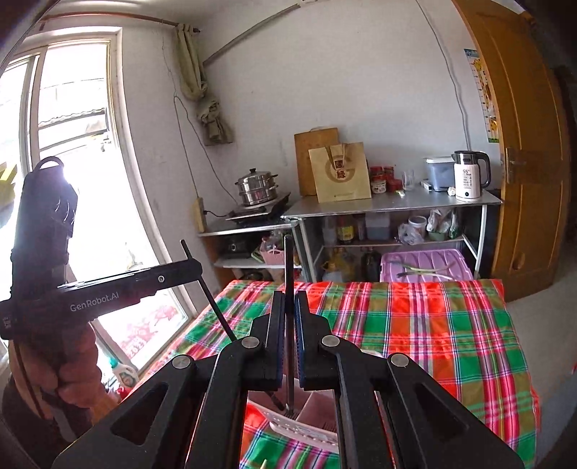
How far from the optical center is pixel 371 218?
133.0 centimetres

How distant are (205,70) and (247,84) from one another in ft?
1.530

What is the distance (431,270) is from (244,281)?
989 mm

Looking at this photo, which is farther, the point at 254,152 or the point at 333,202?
the point at 254,152

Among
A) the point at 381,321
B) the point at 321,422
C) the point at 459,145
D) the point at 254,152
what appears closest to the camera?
the point at 321,422

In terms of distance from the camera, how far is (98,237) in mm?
1410

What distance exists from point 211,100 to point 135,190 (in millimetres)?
893

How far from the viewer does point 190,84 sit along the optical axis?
1.192 metres

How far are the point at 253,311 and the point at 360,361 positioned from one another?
0.507 metres

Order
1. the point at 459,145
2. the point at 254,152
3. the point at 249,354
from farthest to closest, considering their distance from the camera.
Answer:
the point at 254,152 > the point at 459,145 > the point at 249,354

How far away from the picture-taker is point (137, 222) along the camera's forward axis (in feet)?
3.821

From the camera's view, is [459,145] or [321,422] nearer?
[321,422]

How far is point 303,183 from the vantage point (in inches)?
58.43

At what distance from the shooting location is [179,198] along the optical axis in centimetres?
130.2

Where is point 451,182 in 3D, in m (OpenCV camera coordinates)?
(0.917, -0.334, 0.953)

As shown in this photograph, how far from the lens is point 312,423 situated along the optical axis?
0.221 metres

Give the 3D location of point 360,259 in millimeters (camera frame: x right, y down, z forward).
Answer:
(526, 124, 1529)

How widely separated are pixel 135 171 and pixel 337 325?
1322mm

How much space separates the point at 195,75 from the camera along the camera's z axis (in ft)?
3.795

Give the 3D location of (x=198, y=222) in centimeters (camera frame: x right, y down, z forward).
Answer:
(-60.0, -13.5, 142.9)

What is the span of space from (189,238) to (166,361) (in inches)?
42.44

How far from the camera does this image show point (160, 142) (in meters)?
1.134

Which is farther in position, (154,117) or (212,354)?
(154,117)
